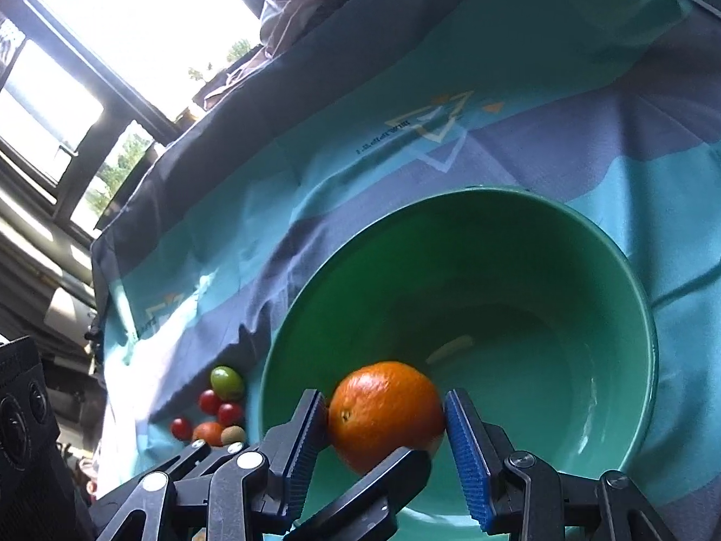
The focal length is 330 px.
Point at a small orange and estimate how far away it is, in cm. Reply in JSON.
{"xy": [386, 407], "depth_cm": 10.3}
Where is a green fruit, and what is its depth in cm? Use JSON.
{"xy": [226, 383], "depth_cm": 31.4}
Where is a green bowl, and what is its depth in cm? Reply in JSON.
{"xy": [500, 292], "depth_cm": 21.4}
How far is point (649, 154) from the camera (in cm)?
21.7
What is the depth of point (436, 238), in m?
0.212
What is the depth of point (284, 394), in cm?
19.6
